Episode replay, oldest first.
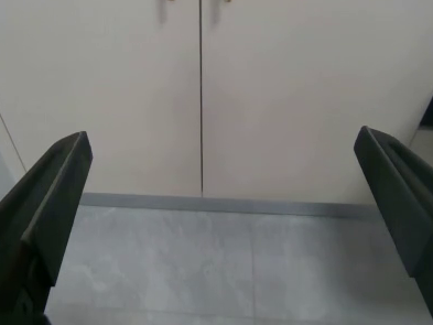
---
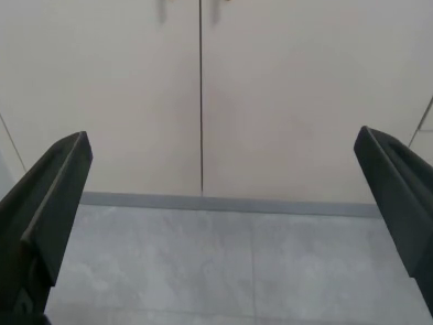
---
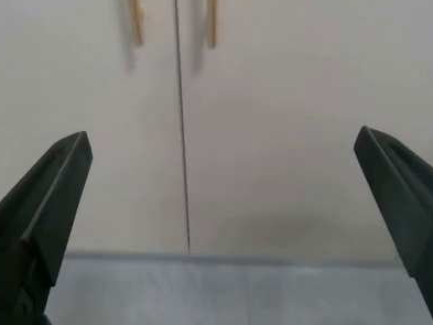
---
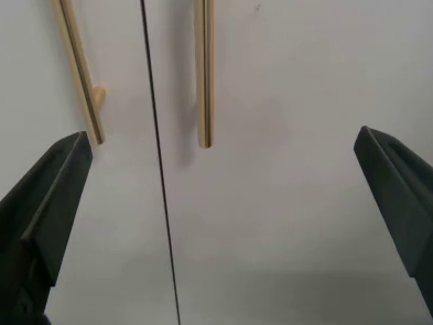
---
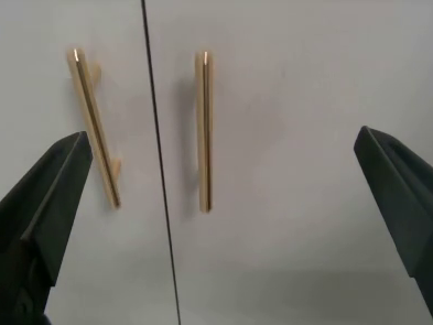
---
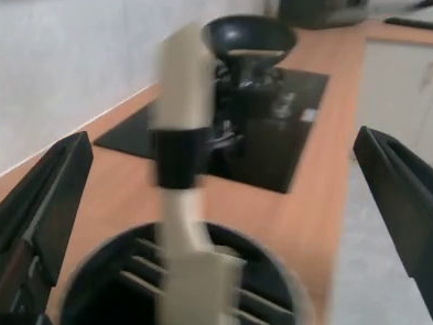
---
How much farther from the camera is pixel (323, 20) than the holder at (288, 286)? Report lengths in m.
approx. 1.453 metres

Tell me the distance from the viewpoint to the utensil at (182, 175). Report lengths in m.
approx. 0.200 metres

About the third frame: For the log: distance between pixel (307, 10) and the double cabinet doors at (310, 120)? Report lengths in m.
approx. 0.156 metres

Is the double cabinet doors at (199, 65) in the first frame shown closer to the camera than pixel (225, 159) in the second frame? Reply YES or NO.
YES

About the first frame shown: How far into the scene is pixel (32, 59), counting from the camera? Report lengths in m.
approx. 0.618 metres

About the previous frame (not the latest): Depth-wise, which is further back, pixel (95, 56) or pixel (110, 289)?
pixel (110, 289)

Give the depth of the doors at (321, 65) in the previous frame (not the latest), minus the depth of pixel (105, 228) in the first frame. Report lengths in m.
-0.719 metres

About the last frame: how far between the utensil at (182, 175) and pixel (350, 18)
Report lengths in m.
approx. 1.857 metres

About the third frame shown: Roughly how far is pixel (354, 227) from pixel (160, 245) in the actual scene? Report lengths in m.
approx. 0.374 metres

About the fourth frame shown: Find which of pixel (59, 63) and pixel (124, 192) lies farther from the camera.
pixel (124, 192)

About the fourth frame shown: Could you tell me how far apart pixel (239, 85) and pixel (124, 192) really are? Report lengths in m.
approx. 0.142 metres

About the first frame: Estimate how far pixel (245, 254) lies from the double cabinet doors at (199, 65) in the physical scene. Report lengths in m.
approx. 0.489 metres

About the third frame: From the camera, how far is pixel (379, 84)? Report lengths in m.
approx. 0.465 metres

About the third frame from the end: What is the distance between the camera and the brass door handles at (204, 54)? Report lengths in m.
approx. 0.195 metres

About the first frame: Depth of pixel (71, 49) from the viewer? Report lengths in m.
approx. 0.606 metres

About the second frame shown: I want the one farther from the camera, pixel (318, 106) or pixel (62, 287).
pixel (62, 287)

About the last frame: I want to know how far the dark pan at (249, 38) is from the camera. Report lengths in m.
approx. 1.157 metres

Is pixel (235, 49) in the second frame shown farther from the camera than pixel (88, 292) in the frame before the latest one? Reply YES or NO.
YES

